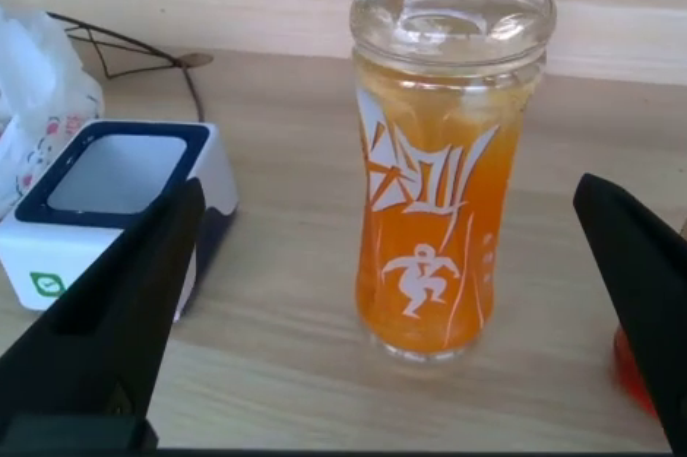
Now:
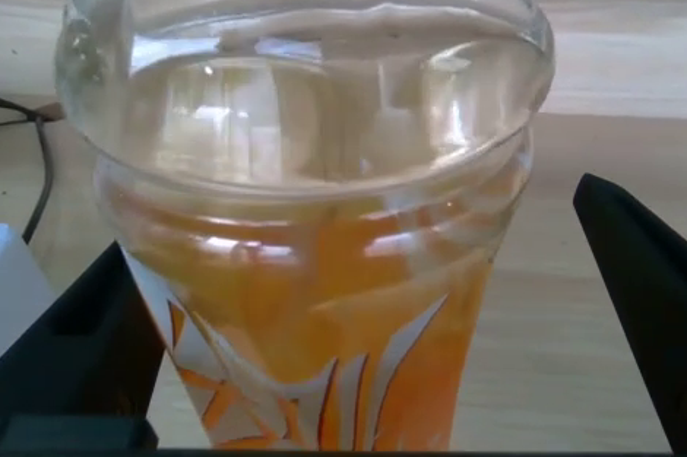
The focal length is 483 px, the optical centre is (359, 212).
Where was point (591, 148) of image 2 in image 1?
[639, 104]
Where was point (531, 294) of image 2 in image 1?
[568, 206]
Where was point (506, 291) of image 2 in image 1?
[549, 203]
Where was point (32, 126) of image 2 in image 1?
[179, 70]
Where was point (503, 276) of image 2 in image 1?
[548, 193]
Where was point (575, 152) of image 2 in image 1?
[624, 107]
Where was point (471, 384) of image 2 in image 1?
[514, 257]
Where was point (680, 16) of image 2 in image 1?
out of view
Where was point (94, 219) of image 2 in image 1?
[238, 139]
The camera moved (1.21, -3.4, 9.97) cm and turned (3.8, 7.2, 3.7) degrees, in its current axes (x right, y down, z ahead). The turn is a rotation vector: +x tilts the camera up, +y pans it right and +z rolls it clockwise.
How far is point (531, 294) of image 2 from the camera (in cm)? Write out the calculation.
Match in image 1: (568, 206)
Lens distortion: small
With the camera's turn undone = (568, 206) rotated by (-3.8, -7.2, -3.7) degrees = (500, 227)
Shift in y = 227 - 294 = -67 px
Pixels from centre = 227 - 212 = 15 px
Depth = (focal length * move down - pixels from centre * move ahead) / shift = (483 * (-3.4) - 15 * 9.97) / (-67) = (-1642.2 - 149.55) / (-67) = -1791.75 / (-67) = 26.7 cm
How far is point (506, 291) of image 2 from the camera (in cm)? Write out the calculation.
Match in image 1: (549, 203)
Lens distortion: small
With the camera's turn undone = (549, 203) rotated by (-3.8, -7.2, -3.7) degrees = (482, 225)
Shift in y = 225 - 291 = -66 px
Pixels from centre = 225 - 212 = 13 px
Depth = (focal length * move down - pixels from centre * move ahead) / shift = (483 * (-3.4) - 13 * 9.97) / (-66) = (-1642.2 - 129.61) / (-66) = -1771.81 / (-66) = 26.8 cm
